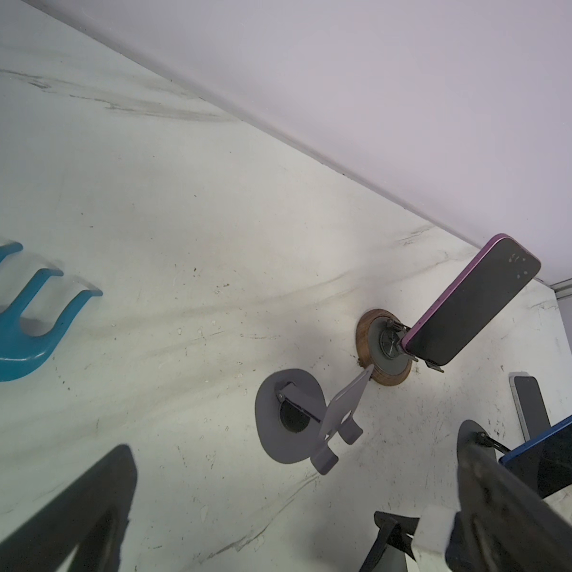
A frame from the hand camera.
From the lens, the purple-edged phone @ (500, 270) is about 31.4 centimeters away.
To line up with the purple-edged phone @ (500, 270), the gripper must shift right.
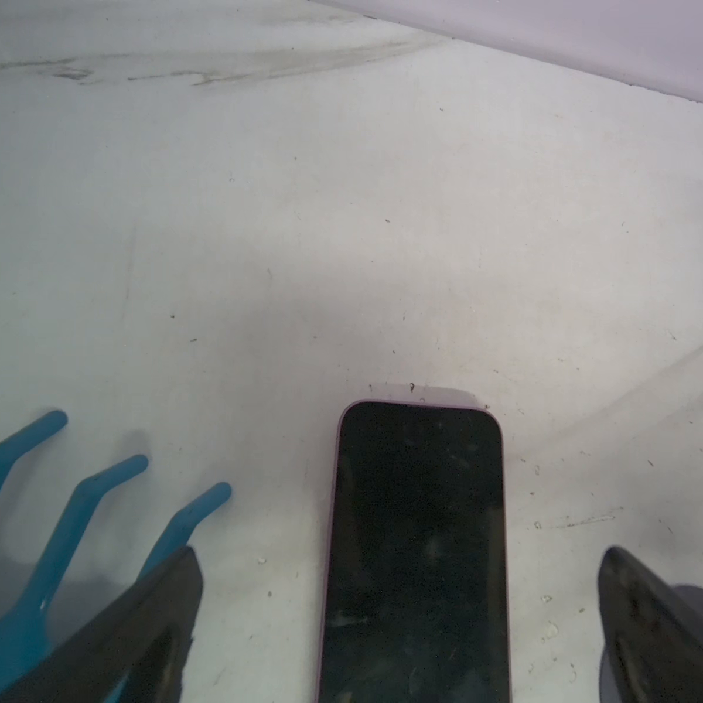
From the lens, the purple-edged phone @ (415, 611) is about 14.8 centimeters away.
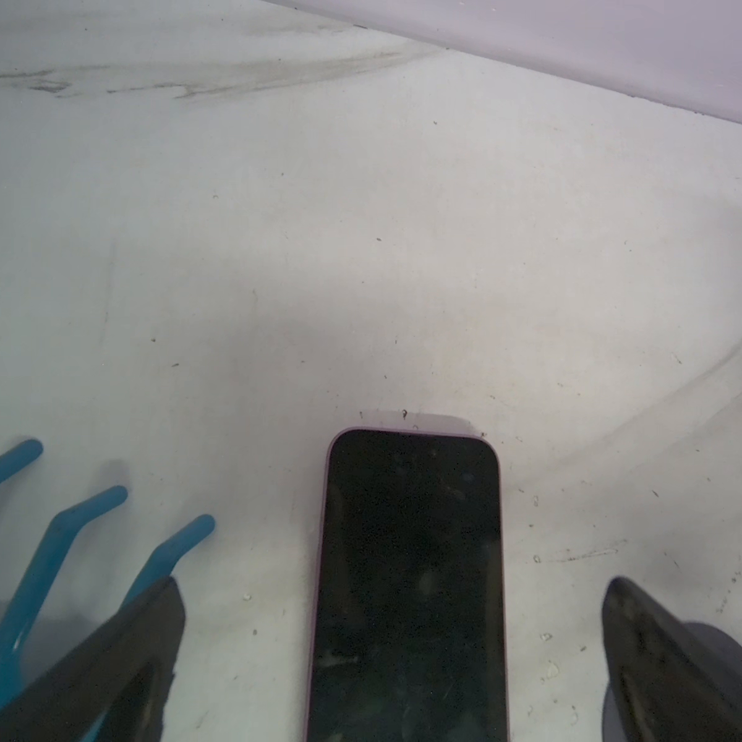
From the lens, the purple-edged phone @ (409, 645) is about 14.9 centimeters away.
